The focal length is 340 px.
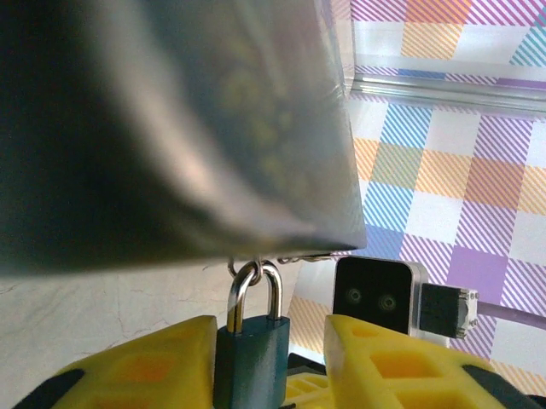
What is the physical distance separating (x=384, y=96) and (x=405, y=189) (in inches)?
8.03

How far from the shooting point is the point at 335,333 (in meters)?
0.077

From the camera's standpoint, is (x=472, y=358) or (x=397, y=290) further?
(x=397, y=290)

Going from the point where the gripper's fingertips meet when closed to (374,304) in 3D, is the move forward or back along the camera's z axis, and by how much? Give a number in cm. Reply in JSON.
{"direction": "forward", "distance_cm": 7.3}

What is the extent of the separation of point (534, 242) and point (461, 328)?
0.570 m

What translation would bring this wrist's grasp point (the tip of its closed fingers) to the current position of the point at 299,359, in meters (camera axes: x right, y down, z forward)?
(0.016, 0.047, 0.086)

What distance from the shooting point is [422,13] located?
1.685ft

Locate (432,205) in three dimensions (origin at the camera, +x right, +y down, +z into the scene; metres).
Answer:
(0.315, 0.000, 0.640)

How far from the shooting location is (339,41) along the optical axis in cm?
48.0

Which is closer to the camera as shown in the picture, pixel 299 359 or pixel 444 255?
pixel 299 359

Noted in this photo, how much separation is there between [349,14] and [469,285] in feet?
1.648

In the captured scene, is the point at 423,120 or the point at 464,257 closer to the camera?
the point at 464,257

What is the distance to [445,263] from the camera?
0.610 metres

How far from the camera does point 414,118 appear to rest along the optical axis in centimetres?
68.8

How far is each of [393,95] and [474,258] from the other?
1.170ft

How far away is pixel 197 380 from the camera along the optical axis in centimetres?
6.4

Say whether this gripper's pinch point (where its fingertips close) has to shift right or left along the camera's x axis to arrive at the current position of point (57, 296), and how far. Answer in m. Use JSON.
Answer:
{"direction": "left", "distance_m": 0.090}

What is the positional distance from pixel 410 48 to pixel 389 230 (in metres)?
0.336

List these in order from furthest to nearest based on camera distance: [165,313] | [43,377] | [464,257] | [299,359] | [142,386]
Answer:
[464,257] > [165,313] > [299,359] > [43,377] > [142,386]

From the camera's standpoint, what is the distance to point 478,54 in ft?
1.851

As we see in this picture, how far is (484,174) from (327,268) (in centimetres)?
34.7

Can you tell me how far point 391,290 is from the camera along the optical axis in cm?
16.1

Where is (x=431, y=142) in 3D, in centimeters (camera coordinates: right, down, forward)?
(32.7, -12.6, 66.8)

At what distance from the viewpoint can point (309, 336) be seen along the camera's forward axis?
0.642 metres

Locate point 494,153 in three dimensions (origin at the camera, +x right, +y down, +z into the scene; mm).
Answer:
(430, -99, 630)

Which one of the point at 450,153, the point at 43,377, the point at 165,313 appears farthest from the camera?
the point at 450,153

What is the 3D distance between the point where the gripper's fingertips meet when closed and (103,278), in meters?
0.107
